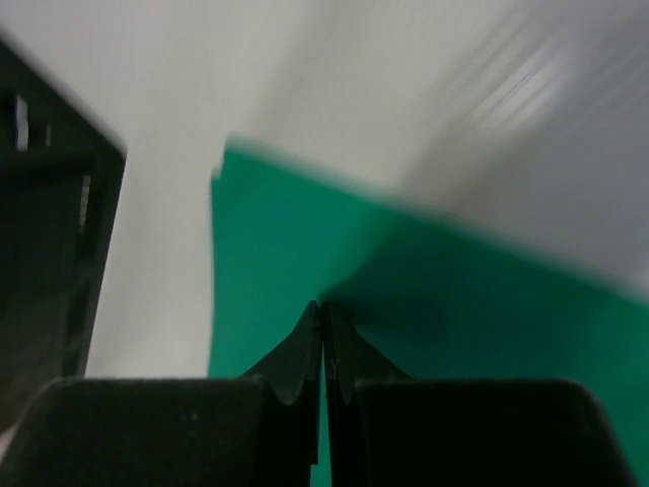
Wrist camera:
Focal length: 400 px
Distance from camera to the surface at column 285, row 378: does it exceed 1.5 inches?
yep
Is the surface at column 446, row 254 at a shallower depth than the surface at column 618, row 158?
nope
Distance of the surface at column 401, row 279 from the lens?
4.8 inches
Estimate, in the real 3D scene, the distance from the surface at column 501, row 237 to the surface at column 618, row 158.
1.2 inches
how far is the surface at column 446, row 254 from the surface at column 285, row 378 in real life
2.3 inches
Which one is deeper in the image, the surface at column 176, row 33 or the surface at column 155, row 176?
the surface at column 155, row 176
